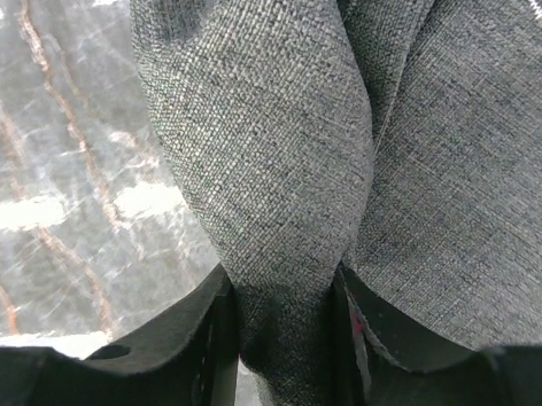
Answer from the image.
the camera and the point at (410, 153) less than 310 mm apart?
1) No
2) Yes
2)
Where along the depth axis is the point at (266, 172), counting from the camera?
1) 102 mm
2) 145 mm
1)
Give me the range from the camera to the point at (7, 305).
1) 184 mm
2) 92 mm
3) 46 mm
1)
